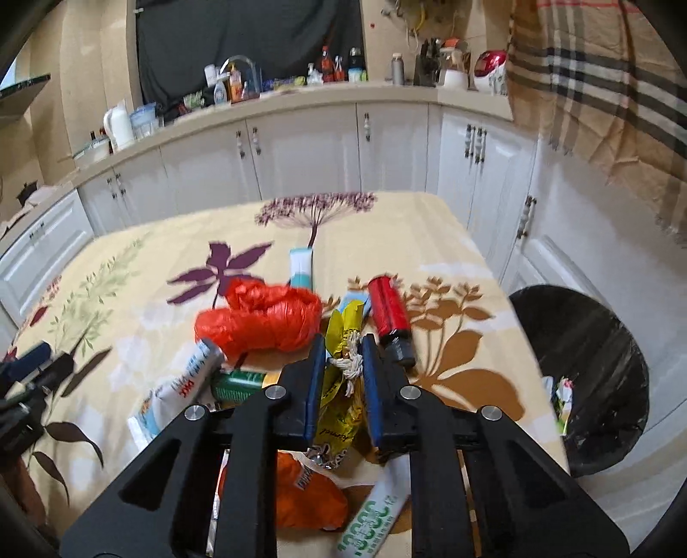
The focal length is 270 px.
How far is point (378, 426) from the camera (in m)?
0.07
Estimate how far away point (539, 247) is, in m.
0.51
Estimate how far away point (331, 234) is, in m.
0.30
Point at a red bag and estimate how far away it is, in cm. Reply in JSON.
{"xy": [263, 316], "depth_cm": 16.1}
